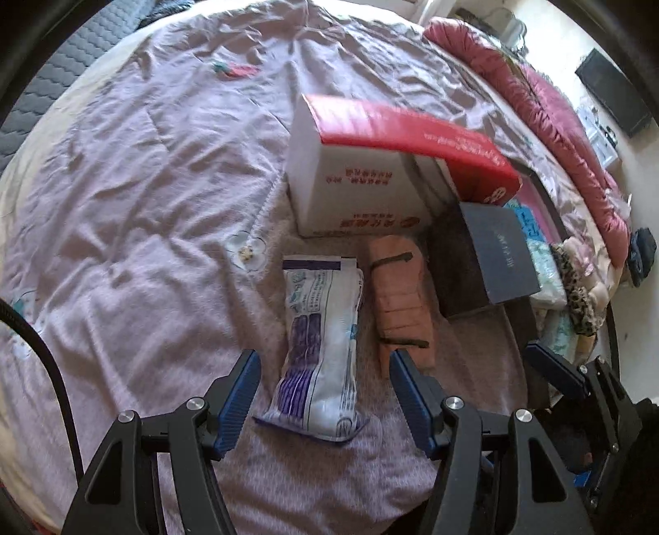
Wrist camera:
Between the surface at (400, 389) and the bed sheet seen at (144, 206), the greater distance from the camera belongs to the bed sheet seen at (144, 206).
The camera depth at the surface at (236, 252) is 15.0 cm.
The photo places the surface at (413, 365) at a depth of 10.1 cm.
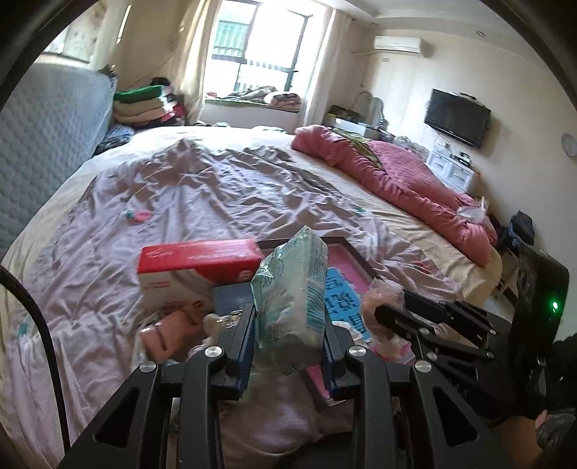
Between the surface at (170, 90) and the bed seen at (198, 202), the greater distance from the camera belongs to the surface at (170, 90).
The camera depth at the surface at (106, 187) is 47.0 cm.
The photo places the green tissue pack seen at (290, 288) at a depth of 10.2 cm.
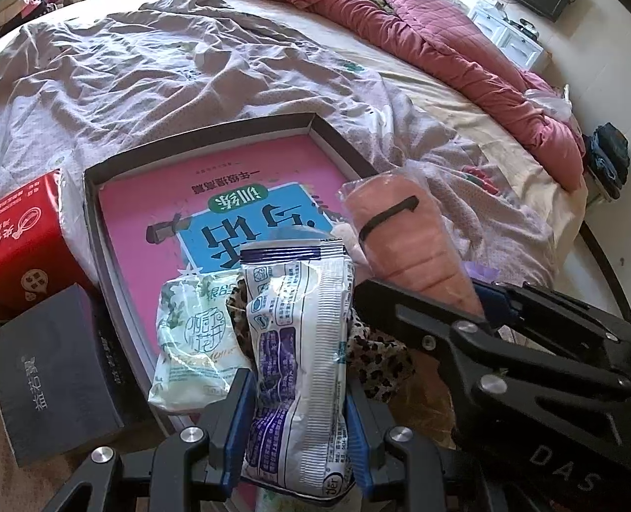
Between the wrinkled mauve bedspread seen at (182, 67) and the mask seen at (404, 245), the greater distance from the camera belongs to the wrinkled mauve bedspread.
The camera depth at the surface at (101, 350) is 11.1 cm.
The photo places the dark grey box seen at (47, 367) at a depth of 9.2 cm.
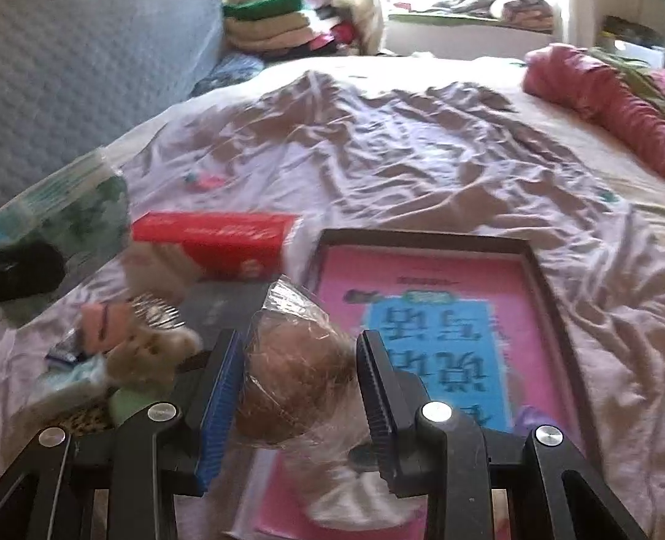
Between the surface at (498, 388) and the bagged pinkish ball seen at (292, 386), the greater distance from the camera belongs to the surface at (498, 388).
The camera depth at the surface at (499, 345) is 29.7 cm.
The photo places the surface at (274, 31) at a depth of 165.3 cm.
